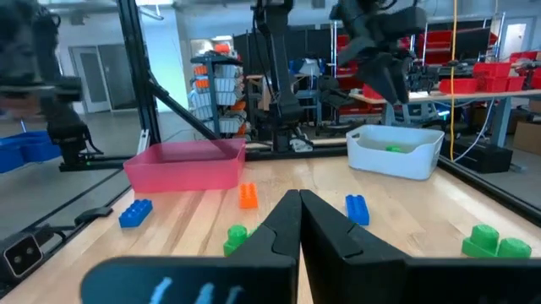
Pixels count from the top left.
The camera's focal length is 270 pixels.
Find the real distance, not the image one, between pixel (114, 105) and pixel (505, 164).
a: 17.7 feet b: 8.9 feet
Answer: a: 17.7 feet
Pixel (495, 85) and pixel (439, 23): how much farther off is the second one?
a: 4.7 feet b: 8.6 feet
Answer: a: 4.7 feet
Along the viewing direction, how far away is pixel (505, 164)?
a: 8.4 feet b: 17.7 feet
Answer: a: 8.4 feet
